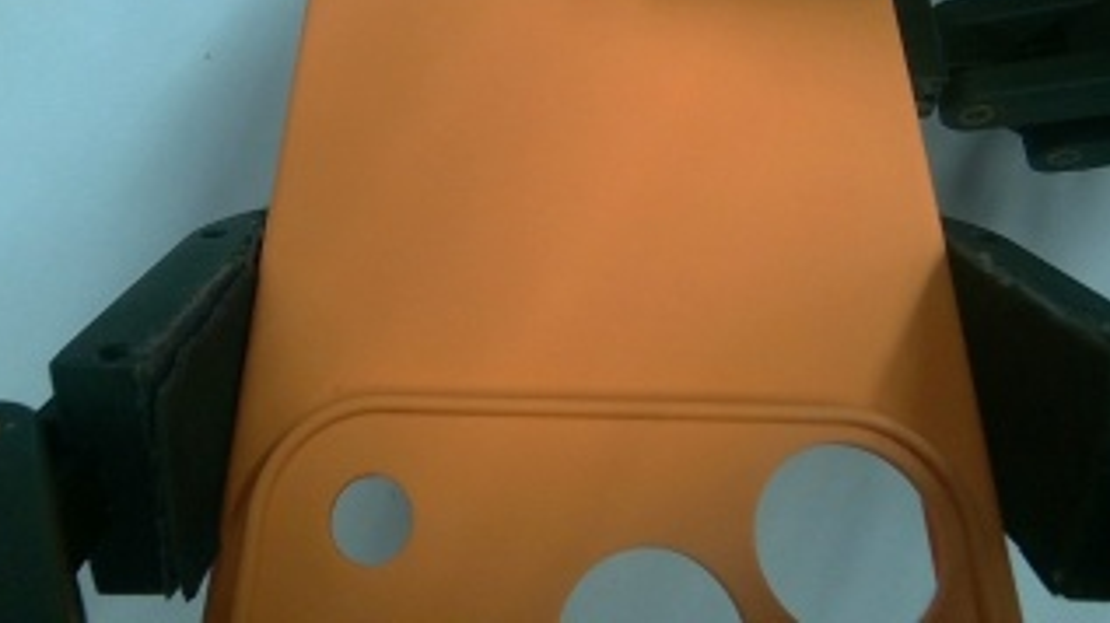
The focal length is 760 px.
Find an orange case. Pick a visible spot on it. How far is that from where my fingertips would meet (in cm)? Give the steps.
Where the fingertips would meet: pixel (583, 253), depth ≈ 11.4 cm
Orange case: pixel (607, 285), depth ≈ 7.3 cm
Forward = object depth - fingertip depth = 7.3 - 11.4 = -4.1 cm
Right of the fingertips ≈ -0.1 cm
Down from the fingertips ≈ 0.0 cm
Total distance = √(forward² + right² + down²) = √((-4.1)² + (-0.1)² + 0.0²) = 4.1 cm
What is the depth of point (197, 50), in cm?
17.3
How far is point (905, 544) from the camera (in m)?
0.152
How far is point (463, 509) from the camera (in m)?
0.066
